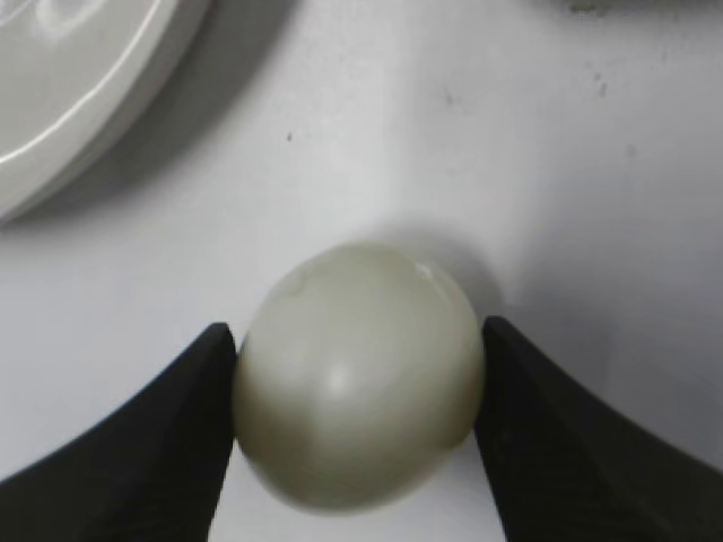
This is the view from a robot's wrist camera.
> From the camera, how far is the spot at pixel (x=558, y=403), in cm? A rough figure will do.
That's 8 cm.
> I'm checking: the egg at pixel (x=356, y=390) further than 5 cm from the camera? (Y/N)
Y
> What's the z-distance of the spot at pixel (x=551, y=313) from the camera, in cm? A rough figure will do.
Roughly 13 cm.
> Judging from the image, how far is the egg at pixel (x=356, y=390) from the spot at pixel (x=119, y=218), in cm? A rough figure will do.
The distance is about 9 cm.
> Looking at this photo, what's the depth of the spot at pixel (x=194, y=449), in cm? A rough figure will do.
Around 9 cm.
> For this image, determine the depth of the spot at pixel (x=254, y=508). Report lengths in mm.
About 163 mm from the camera.
